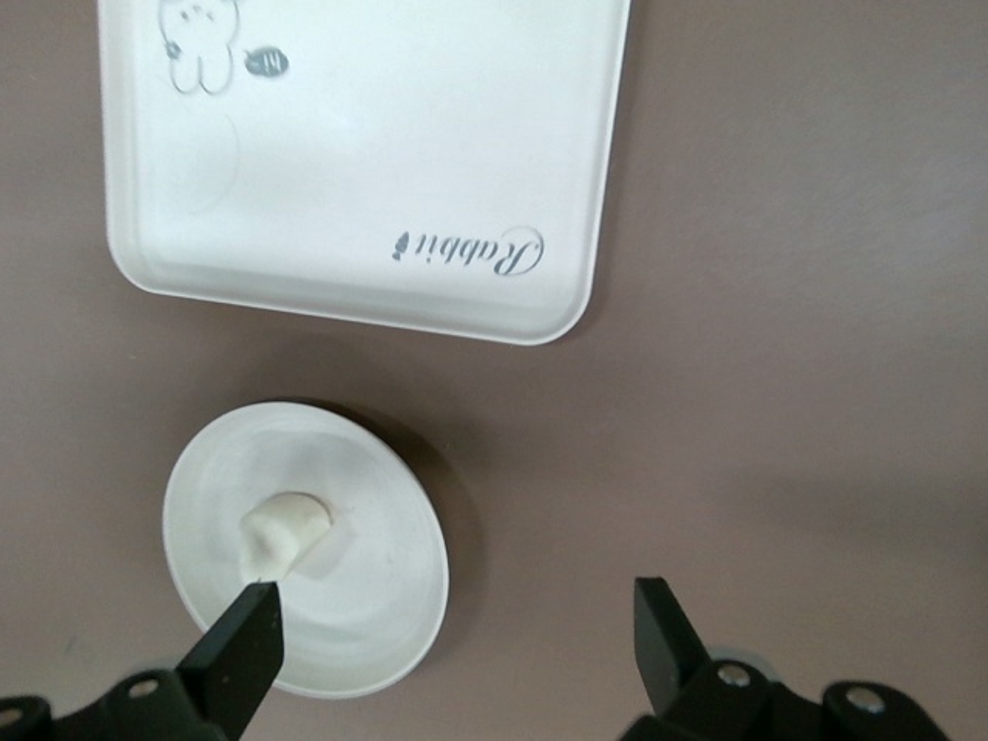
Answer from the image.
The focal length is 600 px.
Prompt: Without any mirroring error, which side of the gripper does the bun show up on in the camera image, right or left?
Response: left

Prompt: Sideways bump of the bun with the gripper: leading edge is right or left, camera view?
Response: left

